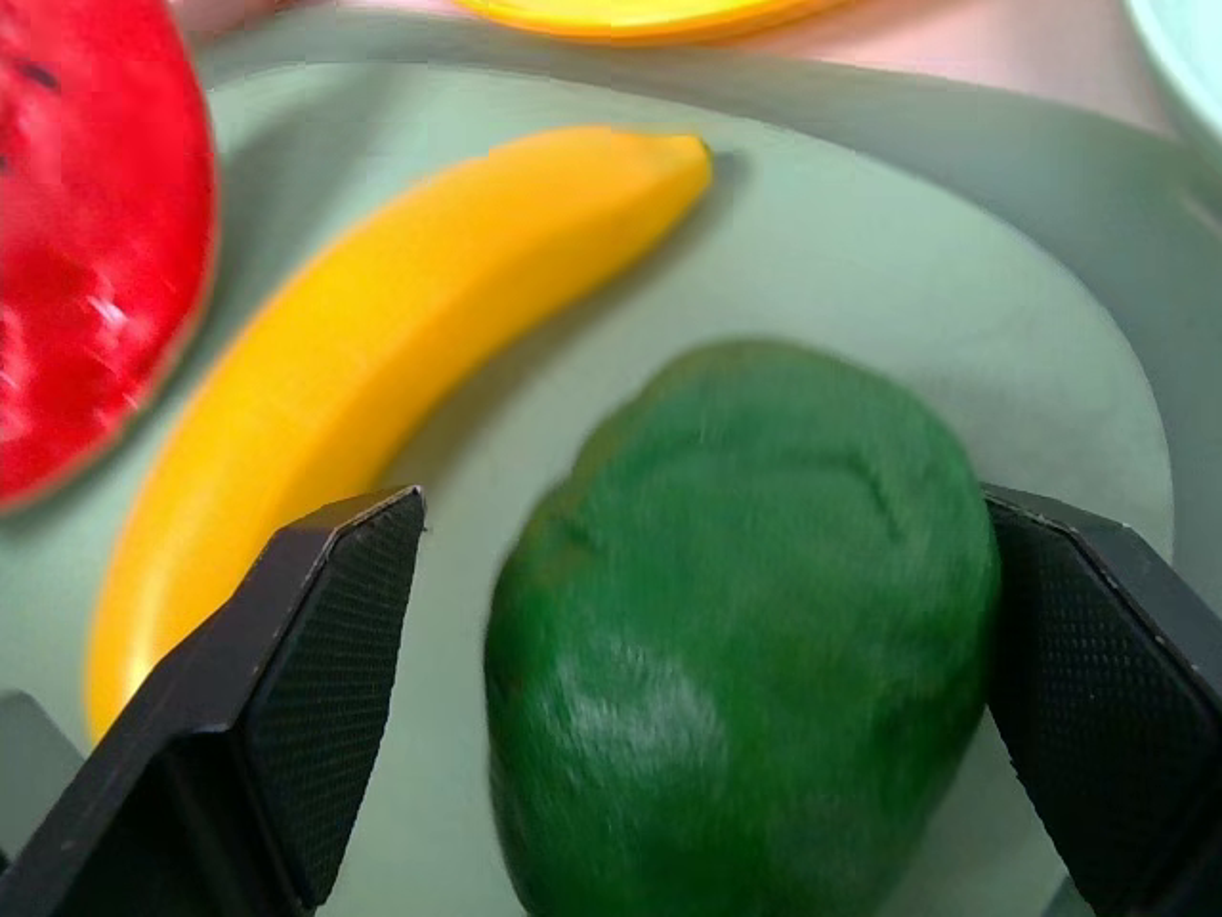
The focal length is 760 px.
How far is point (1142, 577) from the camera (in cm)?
6.8
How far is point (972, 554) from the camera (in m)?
0.076
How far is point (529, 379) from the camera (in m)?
0.146
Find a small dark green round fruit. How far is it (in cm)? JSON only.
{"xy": [745, 591], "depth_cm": 7.0}
